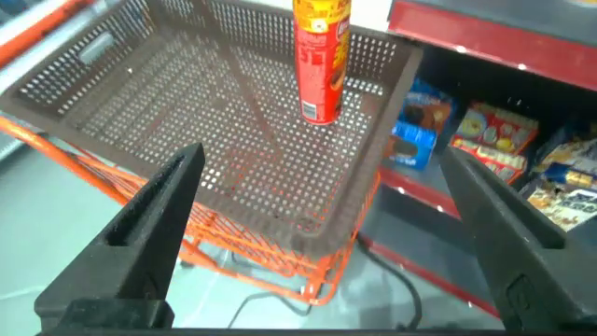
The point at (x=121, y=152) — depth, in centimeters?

41.9 cm

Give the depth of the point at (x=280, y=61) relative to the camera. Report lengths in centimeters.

55.5 cm

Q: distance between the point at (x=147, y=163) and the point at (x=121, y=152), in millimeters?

45 mm

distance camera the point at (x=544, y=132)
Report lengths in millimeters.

714 mm

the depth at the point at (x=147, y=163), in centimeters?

41.0 cm

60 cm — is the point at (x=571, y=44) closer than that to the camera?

Yes

